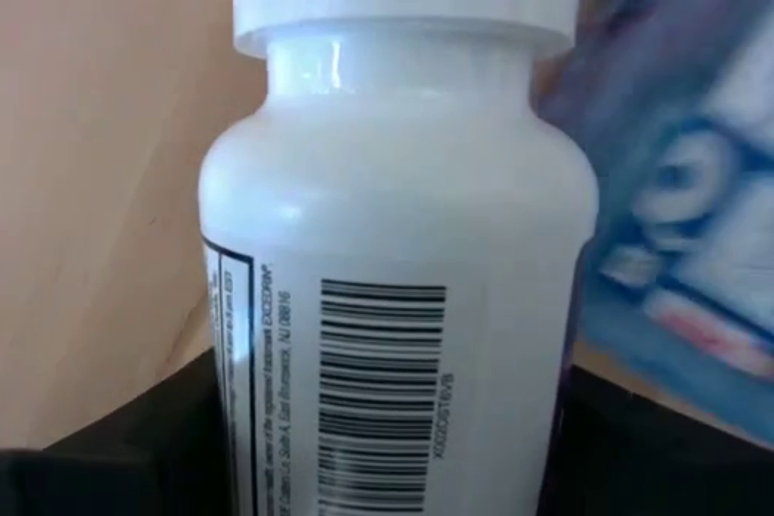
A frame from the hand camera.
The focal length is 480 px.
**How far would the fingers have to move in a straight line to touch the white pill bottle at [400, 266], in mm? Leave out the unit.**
57

